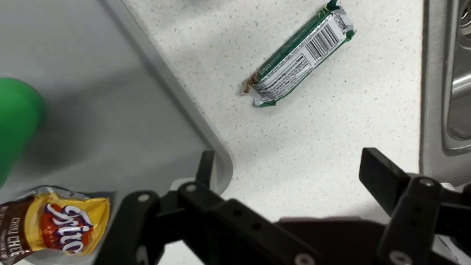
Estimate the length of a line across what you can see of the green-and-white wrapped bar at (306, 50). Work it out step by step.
Physical size ≈ 13.4 cm
Endpoints: (253, 101), (346, 14)
Apparent size = √((346 − 253)² + (101 − 14)²) = 127 px
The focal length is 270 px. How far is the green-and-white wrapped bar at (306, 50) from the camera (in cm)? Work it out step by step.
Depth = focal length × physical size / apparent size = 270 × 13.4 / 127 = 28.5 cm
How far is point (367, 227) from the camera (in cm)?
9.0
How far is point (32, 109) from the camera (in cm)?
25.5
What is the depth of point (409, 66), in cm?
34.1
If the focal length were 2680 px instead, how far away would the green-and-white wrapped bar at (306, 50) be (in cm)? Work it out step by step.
Depth = focal length × physical size / apparent size = 2680 × 13.4 / 127 = 282.8 cm
